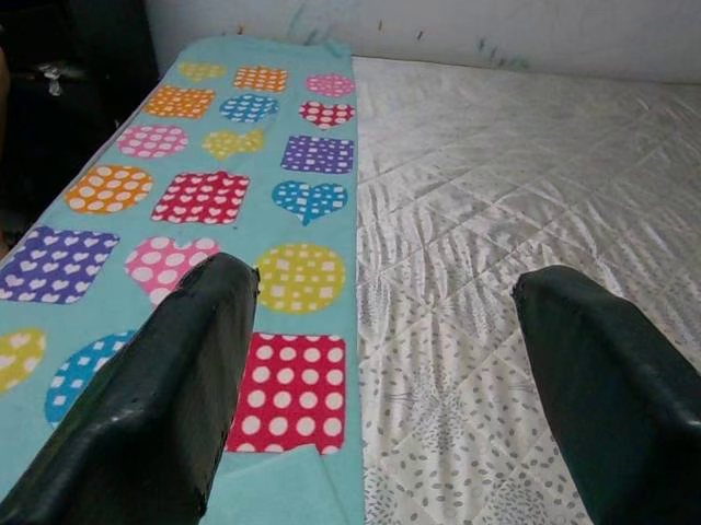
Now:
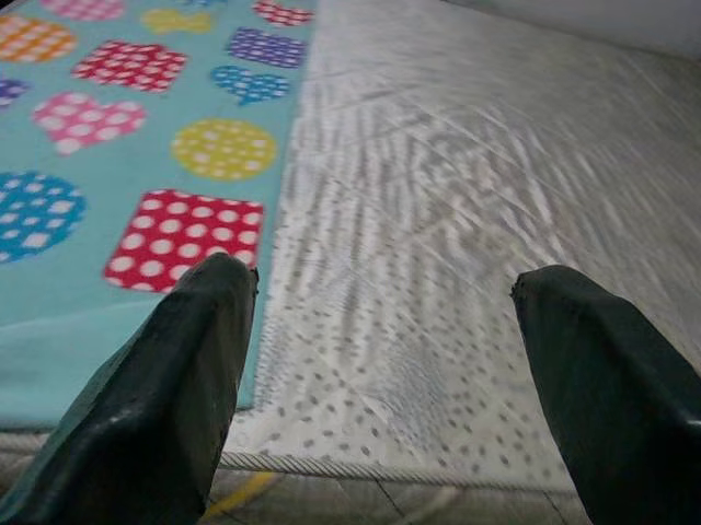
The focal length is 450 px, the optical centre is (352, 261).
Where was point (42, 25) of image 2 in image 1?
[122, 170]
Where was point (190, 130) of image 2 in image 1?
[263, 261]
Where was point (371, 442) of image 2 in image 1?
out of view
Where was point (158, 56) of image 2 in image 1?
[223, 183]
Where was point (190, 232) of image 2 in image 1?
[280, 378]
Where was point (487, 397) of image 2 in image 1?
out of view
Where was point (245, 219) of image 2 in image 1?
[329, 356]
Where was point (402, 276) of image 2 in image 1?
[490, 401]
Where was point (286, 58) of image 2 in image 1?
[337, 162]
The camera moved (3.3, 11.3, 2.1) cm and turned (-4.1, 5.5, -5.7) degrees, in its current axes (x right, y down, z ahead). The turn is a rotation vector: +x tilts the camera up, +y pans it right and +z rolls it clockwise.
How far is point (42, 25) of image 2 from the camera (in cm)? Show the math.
Match in image 1: (122, 170)
Lens distortion: small
Without the rotation = (122, 170) rotated by (4.1, -5.5, 5.7) degrees = (72, 103)
Disparity in y = 103 − 25 = 78 px
Pixels from centre = 103 − 261 = -158 px
Depth = (focal length × move down − pixels from centre × move ahead) / disparity = (450 × 11.3 − (-158) × 2.1) / 78 = (5085 − (-331.8)) / 78 = 5416.8 / 78 = 69.4 cm
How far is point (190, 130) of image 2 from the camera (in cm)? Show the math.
Match in image 1: (263, 261)
Lens distortion: small
Without the rotation = (263, 261) rotated by (4.1, -5.5, 5.7) degrees = (219, 217)
Disparity in y = 217 − 130 = 87 px
Pixels from centre = 217 − 261 = -44 px
Depth = (focal length × move down − pixels from centre × move ahead) / disparity = (450 × 11.3 − (-44) × 2.1) / 87 = (5085 − (-92.4)) / 87 = 5177.4 / 87 = 59.5 cm
